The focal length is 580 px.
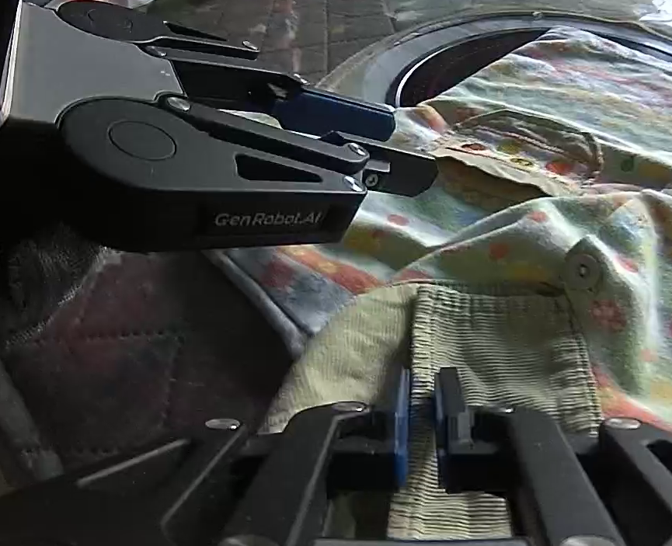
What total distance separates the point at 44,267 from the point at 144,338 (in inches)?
3.00

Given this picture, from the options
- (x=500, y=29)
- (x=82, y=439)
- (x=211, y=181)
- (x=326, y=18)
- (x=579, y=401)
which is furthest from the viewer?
(x=326, y=18)

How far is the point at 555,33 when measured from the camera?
1.251ft

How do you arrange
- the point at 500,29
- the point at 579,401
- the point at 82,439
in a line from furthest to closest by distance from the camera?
the point at 500,29, the point at 82,439, the point at 579,401

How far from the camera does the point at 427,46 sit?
40.7 centimetres

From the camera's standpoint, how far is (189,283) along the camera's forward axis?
0.244 m

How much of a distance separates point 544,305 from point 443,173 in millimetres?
100

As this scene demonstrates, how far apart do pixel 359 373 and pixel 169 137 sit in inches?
3.19

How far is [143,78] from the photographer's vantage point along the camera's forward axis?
160mm

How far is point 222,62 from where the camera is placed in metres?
0.200

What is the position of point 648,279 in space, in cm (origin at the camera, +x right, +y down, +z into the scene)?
(11.2, 0.3, 18.7)

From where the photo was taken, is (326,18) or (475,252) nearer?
(475,252)

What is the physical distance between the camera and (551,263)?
0.190 meters

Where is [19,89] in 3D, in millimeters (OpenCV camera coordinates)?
(-83, -45, 127)

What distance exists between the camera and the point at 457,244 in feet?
0.676

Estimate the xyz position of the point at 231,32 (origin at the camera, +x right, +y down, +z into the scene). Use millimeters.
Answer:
(-98, -212, 480)

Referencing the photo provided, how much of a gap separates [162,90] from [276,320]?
9.5 cm

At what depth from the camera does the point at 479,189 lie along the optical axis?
0.837 ft

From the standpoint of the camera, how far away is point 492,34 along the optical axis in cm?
41.5

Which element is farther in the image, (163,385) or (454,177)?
(454,177)

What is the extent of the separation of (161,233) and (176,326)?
0.103 meters

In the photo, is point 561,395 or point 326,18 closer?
point 561,395
